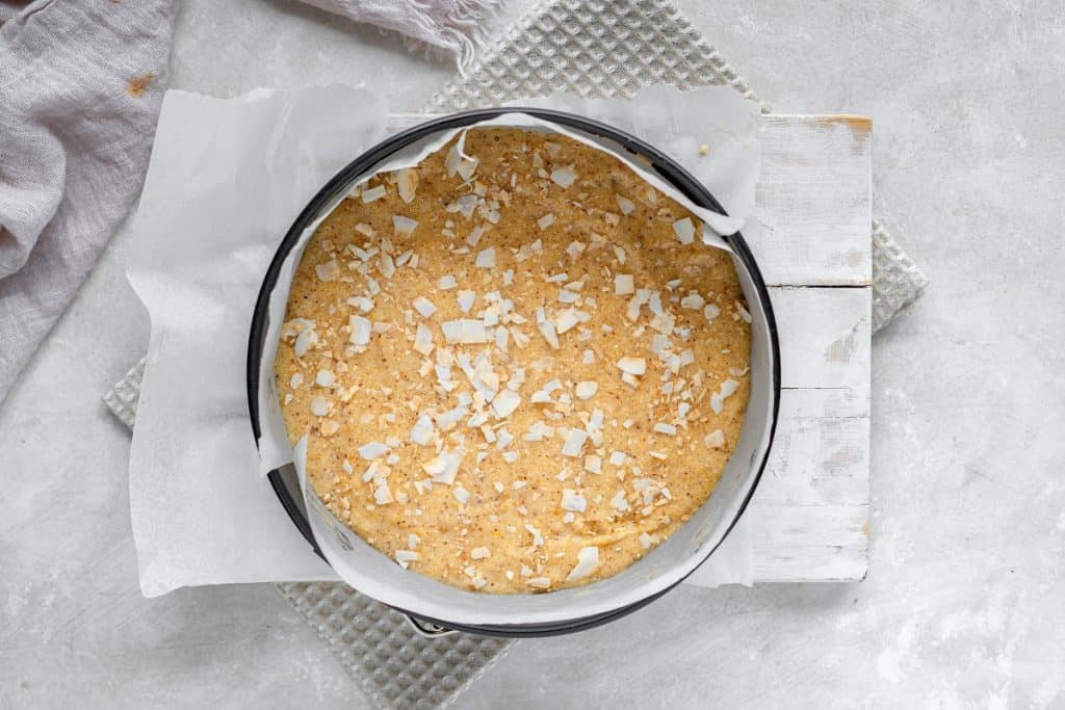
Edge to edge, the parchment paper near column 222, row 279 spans 0.309 metres.
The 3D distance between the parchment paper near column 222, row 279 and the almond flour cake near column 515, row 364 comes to 0.137 metres.
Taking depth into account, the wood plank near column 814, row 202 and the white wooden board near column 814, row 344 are 0.067 metres apart.
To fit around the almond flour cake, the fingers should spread 0.209 metres.
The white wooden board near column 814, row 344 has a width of 0.216 metres.
